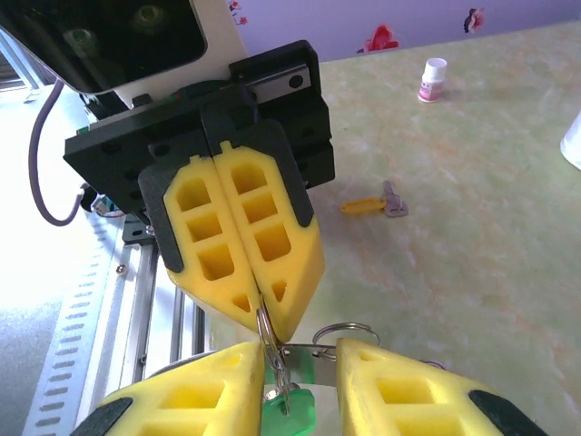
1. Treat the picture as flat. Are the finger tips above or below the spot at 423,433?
The finger tips appear above the spot at 423,433 in the picture.
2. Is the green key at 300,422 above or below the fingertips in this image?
In the image, the green key at 300,422 is below the fingertips.
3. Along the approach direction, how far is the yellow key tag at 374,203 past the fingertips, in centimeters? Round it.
Roughly 28 cm.
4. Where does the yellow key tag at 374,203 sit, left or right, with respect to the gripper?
Easy: right.
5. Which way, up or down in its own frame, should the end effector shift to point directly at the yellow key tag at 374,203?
In the end effector's frame, pointing straight at the yellow key tag at 374,203 requires the gripper to move down.
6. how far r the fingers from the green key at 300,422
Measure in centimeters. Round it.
The fingertips are 3 cm from the green key at 300,422.
